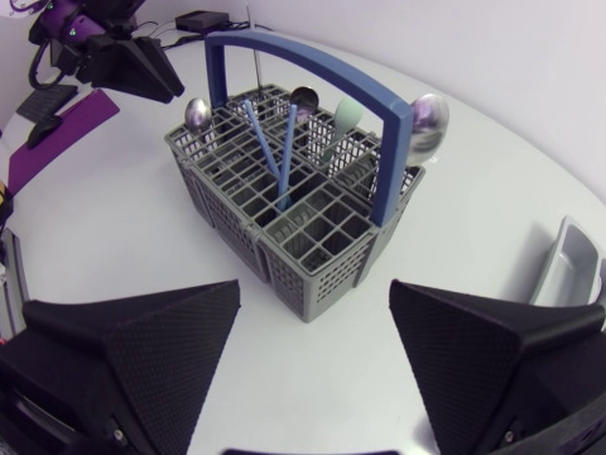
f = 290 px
Depth to the basket at [304, 204], please. I need it in m. A rough figure will do. 0.21 metres
Estimate how far from the lens the spot at pixel [244, 145] is. I need it in m. A rough figure will do. 0.25 metres
How far off is the spot at pixel [104, 43] from whoever took this picture? I need it in m. A rough figure will do. 0.16 metres
How far from the camera would you say the spot at pixel [158, 229] is? I need it in m. A rough figure will do. 0.34 metres
From the camera, how far is the spot at pixel [126, 19]? I need it in m. A rough figure will do. 0.19 metres
